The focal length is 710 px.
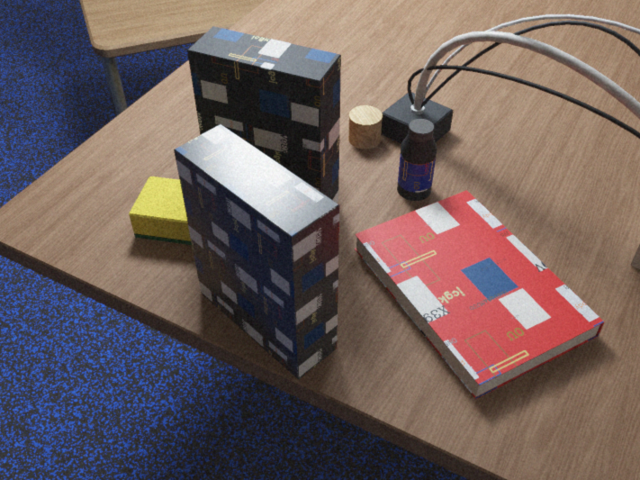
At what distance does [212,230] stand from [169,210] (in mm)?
176

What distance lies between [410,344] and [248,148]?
0.891 feet

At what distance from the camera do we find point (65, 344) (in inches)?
62.37

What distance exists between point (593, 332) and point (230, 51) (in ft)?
1.607

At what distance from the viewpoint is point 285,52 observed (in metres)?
0.770

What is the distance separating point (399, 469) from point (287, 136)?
0.819 metres

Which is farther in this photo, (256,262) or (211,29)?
(211,29)

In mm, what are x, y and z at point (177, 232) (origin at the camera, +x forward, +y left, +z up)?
(851, 169, 9)

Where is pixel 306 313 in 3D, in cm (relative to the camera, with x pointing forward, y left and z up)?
(66.6, 1.3, -6.9)

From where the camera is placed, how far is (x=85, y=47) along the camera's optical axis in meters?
2.483

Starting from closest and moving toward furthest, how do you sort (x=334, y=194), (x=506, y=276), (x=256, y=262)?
(x=256, y=262)
(x=506, y=276)
(x=334, y=194)

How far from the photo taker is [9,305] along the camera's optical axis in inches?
65.51

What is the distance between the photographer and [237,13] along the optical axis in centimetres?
169.6

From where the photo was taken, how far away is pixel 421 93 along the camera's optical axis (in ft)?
3.164

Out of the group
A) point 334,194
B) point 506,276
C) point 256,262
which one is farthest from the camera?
point 334,194

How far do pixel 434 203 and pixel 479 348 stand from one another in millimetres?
218

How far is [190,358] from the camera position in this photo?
1555 mm

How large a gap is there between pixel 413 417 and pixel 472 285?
169 mm

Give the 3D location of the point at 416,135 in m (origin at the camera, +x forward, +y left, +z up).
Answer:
(0.855, -0.115, 0.125)

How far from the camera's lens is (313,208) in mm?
604

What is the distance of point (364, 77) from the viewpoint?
1121 mm
